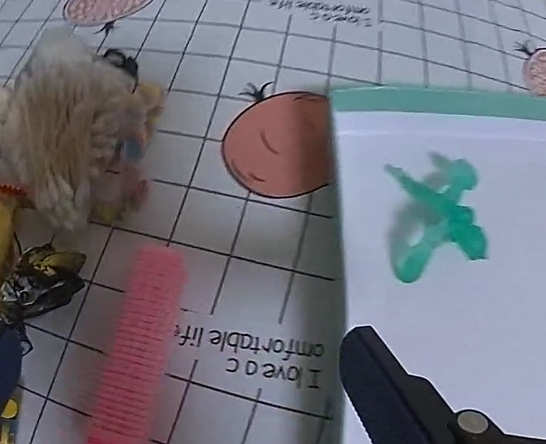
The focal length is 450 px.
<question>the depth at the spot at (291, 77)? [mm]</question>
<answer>247 millimetres</answer>
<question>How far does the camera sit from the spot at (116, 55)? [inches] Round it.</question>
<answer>9 inches</answer>
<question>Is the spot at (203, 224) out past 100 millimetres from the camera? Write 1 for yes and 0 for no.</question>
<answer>1</answer>
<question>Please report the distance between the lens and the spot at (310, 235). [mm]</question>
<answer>207 millimetres</answer>
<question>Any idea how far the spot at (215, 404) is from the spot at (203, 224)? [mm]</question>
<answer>83 millimetres</answer>
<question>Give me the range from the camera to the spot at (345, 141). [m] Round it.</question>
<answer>0.22 metres</answer>
